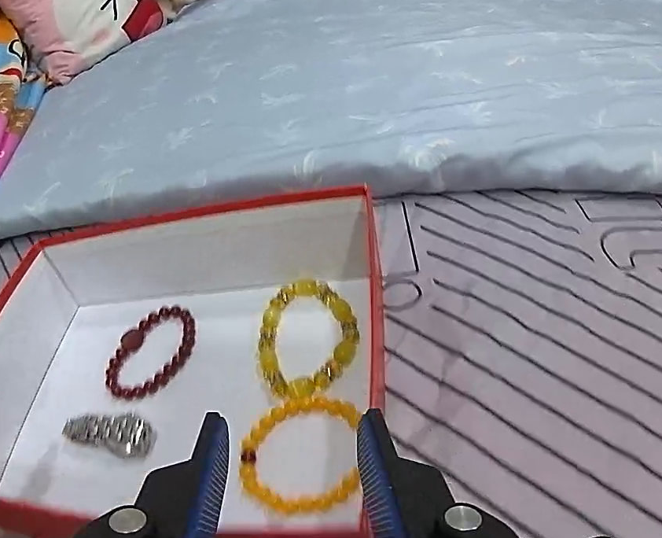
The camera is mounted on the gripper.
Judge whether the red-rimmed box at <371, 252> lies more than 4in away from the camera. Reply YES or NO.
YES

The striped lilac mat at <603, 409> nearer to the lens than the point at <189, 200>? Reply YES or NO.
YES

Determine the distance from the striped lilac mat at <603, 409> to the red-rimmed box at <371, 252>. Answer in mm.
Approximately 135mm.

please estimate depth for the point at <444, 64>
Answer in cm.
I'd say 46.0cm.

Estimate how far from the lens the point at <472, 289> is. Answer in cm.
27.3cm, roughly.

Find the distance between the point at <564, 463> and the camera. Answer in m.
The point at <564, 463> sits about 0.186m away.

